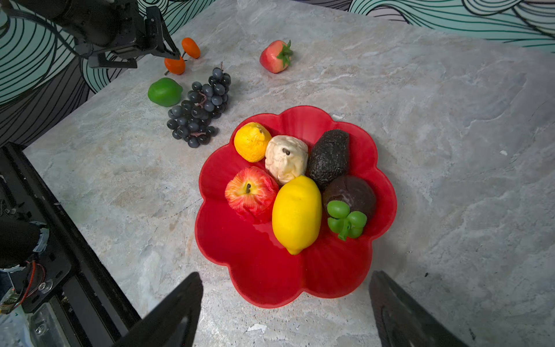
distance between the surface at column 143, row 332 and the surface at column 75, row 104: 70.2cm
direct distance the surface at column 192, row 142–the surface at column 107, row 254: 20.7cm
measured distance the surface at column 186, row 234 to the surface at column 467, row 251: 37.9cm
camera range to the surface at column 75, row 104: 51.0cm
